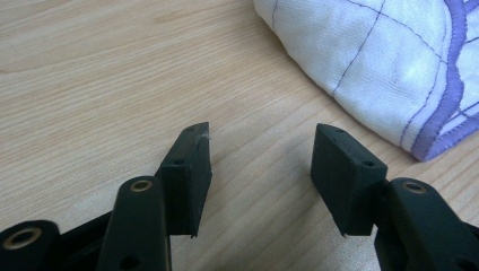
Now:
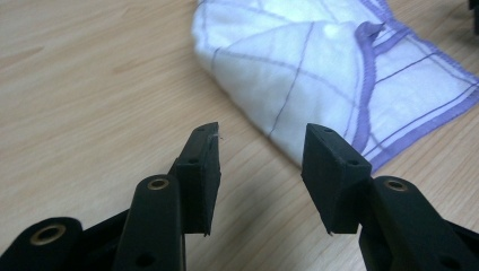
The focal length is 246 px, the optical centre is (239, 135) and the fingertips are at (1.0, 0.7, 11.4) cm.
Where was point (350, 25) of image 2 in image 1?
out of view
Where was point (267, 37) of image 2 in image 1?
out of view
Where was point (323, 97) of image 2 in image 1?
[406, 47]
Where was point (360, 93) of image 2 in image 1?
[448, 48]
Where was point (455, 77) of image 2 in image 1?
out of view
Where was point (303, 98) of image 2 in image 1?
[381, 47]
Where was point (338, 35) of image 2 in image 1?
out of view
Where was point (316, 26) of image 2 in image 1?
out of view
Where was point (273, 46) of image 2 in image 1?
out of view
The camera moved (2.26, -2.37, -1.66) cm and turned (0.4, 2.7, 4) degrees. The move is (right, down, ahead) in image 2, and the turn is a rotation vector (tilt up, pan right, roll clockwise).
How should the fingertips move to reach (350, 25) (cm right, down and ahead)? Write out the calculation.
Match in image 1: out of view, so can't triangulate
Estimated depth ≈ 15.4 cm
Right of the camera = (x - centre x) * depth / focal length = (350 - 239) * 15.4 / 246 = 6.9 cm
Down from the camera = (y - centre y) * depth / focal length = (25 - 135) * 15.4 / 246 = -6.9 cm
From the fingertips = (right, down, depth) - fingertips = (6.9, -6.9, 15.4) - (1.0, 0.7, 11.4) = (5.9, -7.6, 4.0) cm
If I closed now, would that point be between the fingertips? no
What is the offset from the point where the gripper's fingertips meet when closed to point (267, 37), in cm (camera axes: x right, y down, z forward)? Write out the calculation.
Match in image 1: out of view, so can't triangulate
Estimated depth ≈ 13.7 cm
Right of the camera = (x - centre x) * depth / focal length = (267 - 239) * 13.7 / 246 = 1.6 cm
Down from the camera = (y - centre y) * depth / focal length = (37 - 135) * 13.7 / 246 = -5.5 cm
From the fingertips = (right, down, depth) - fingertips = (1.6, -5.5, 13.7) - (1.0, 0.7, 11.4) = (0.6, -6.2, 2.3) cm
If I closed now, would that point be between the fingertips? no
